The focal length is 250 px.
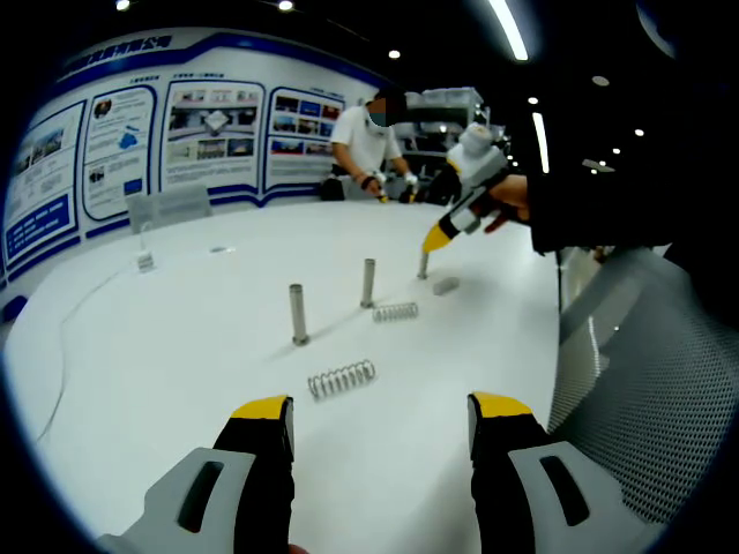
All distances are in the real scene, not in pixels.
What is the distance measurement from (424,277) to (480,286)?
0.323 feet

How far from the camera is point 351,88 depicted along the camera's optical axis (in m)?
2.20

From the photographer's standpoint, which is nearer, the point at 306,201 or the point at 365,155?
the point at 365,155

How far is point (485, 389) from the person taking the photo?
181 millimetres

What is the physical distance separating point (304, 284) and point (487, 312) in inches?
10.08

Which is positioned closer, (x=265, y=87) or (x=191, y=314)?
(x=191, y=314)

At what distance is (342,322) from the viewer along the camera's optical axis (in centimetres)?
25.9

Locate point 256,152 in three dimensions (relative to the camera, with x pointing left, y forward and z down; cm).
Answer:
(108.7, 180.5, -119.7)

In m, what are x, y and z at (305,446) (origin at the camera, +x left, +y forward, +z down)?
(0.045, 0.126, 0.103)

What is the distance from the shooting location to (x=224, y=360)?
0.595 feet

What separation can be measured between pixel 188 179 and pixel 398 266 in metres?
2.02

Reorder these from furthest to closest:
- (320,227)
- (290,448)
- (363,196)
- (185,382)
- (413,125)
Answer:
(413,125)
(363,196)
(320,227)
(185,382)
(290,448)

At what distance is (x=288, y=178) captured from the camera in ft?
7.08

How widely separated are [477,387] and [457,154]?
0.28 m

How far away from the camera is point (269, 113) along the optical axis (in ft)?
5.59

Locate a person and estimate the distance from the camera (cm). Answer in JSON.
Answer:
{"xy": [364, 144], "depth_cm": 131.0}

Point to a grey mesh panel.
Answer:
(646, 358)

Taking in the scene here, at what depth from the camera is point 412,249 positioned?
53.7 centimetres

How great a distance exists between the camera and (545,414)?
0.15 metres
